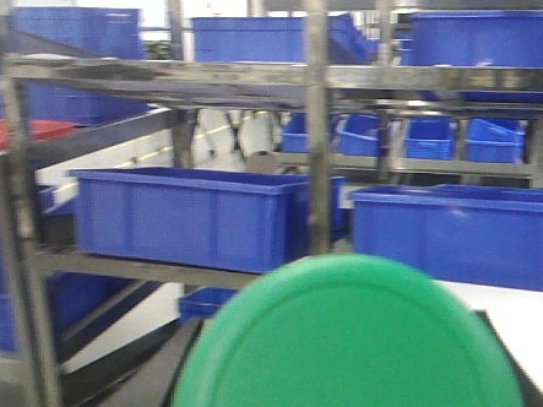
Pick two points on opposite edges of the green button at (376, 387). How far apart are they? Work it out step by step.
True span ≈ 4.3 cm
Edges: (175, 387), (519, 387)
Apparent span = 519 − 175 = 344 px
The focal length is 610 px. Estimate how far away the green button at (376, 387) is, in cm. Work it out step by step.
Distance from the camera = focal length × true span ÷ apparent span = 610 × 4.3 ÷ 344 = 7.6 cm
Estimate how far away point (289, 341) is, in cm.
7.7
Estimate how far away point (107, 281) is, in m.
1.732
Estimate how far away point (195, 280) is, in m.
1.210
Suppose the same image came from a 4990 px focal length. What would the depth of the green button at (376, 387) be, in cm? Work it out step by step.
Distance from the camera = focal length × true span ÷ apparent span = 4990 × 4.3 ÷ 344 = 62.4 cm
